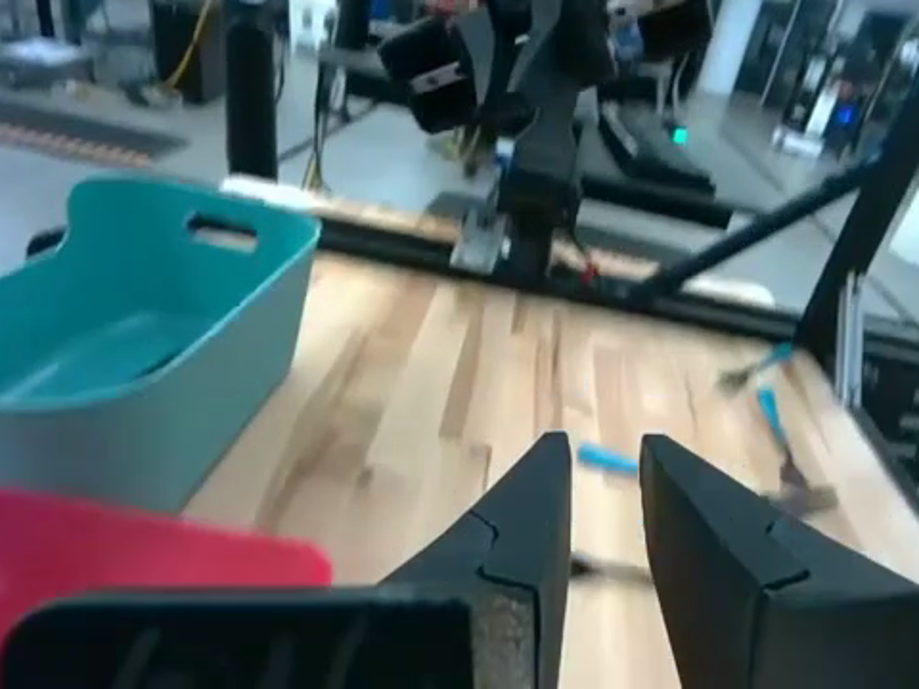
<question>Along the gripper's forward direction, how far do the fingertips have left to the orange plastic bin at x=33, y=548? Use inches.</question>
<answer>About 5.7 inches</answer>
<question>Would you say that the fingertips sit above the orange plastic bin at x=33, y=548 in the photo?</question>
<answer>Yes</answer>
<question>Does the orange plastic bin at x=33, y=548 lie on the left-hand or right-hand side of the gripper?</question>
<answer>Left</answer>
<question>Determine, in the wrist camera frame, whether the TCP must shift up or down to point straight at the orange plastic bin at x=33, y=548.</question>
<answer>Down</answer>
